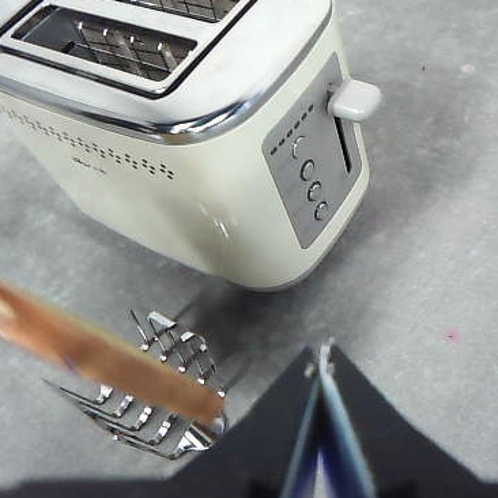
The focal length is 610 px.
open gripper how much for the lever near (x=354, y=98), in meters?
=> Something like 0.028 m.
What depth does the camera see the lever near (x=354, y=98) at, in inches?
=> Looks like 14.3 in.
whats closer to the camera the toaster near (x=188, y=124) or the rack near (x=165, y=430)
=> The closer one is the toaster.
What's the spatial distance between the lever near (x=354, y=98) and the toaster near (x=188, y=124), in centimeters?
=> Approximately 10.4 cm.
